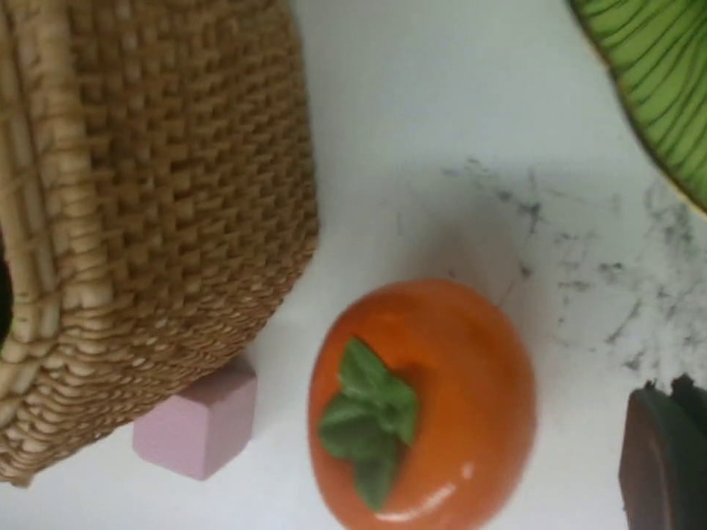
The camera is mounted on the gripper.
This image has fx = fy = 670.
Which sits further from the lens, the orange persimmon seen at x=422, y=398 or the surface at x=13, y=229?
the orange persimmon seen at x=422, y=398
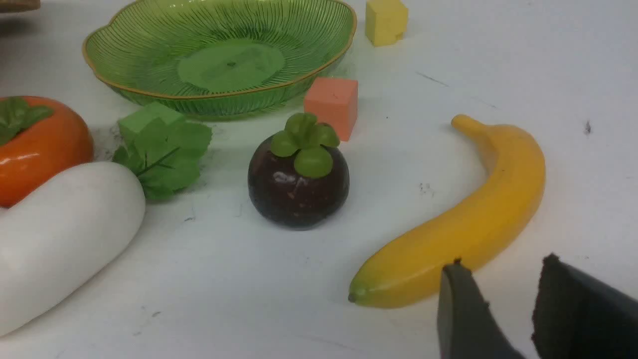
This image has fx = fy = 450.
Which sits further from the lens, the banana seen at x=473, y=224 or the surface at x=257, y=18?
the surface at x=257, y=18
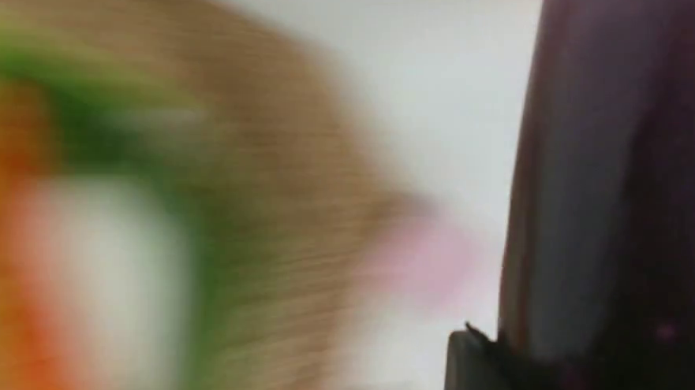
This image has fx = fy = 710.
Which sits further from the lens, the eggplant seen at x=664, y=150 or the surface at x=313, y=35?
the surface at x=313, y=35
